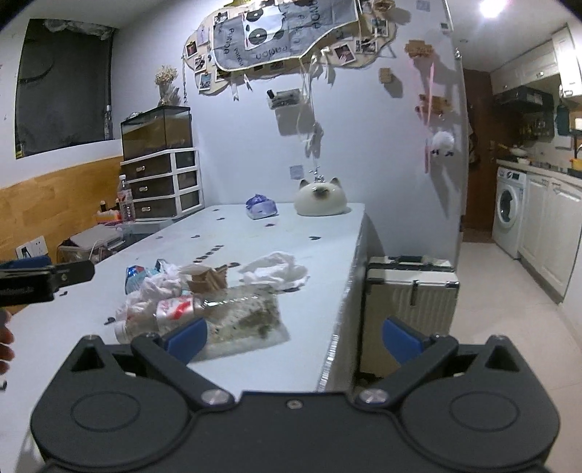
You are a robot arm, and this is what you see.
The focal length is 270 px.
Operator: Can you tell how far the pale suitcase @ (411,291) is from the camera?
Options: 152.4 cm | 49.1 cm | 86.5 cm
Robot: 86.5 cm
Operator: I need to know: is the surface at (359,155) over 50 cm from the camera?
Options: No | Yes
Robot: Yes
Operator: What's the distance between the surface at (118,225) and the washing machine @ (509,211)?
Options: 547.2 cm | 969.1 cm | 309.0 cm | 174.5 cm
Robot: 309.0 cm
